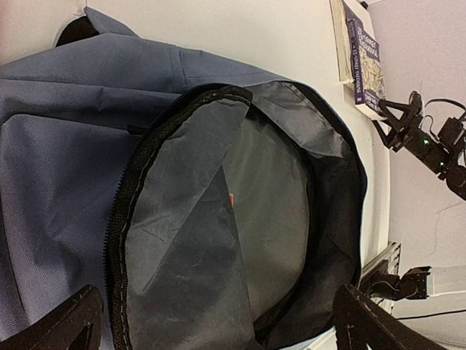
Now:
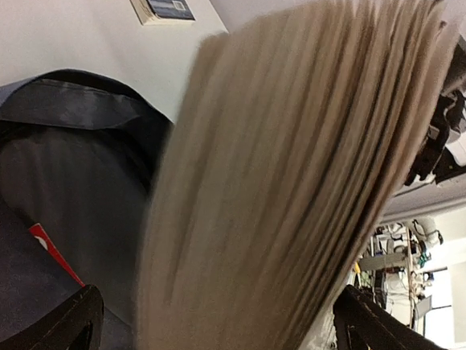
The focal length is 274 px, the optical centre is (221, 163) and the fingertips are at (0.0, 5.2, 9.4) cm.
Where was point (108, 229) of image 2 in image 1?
[270, 230]
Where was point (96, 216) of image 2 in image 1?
[268, 215]
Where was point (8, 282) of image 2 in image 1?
[208, 228]
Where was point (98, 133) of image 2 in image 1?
[298, 151]
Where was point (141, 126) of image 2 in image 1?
[334, 165]
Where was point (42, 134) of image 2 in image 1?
[263, 126]
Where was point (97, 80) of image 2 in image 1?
[330, 112]
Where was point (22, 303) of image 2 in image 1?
[206, 253]
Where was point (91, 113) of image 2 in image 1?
[309, 134]
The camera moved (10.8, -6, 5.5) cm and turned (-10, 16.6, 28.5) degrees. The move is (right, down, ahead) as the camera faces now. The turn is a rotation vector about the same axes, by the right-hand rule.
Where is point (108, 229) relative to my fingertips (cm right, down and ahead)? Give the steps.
Same point in image 1: (270, 230)
Lens distortion: too large to triangulate
Estimated depth: about 27.0 cm
Right of the camera: about -12.0 cm
Down from the camera: about 7.1 cm
From the fingertips = (right, down, depth) - fingertips = (-12.0, 7.1, 27.0) - (0.0, 5.2, 9.4) = (-12.0, 1.9, 17.6) cm
Between the fingers? no
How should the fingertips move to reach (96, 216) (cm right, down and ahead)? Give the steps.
Same point in image 1: (268, 215)
Lens distortion: too large to triangulate
Estimated depth: about 26.5 cm
Right of the camera: about -13.1 cm
Down from the camera: about 5.7 cm
From the fingertips = (right, down, depth) - fingertips = (-13.1, 5.7, 26.5) - (0.0, 5.2, 9.4) = (-13.1, 0.5, 17.1) cm
Between the fingers? no
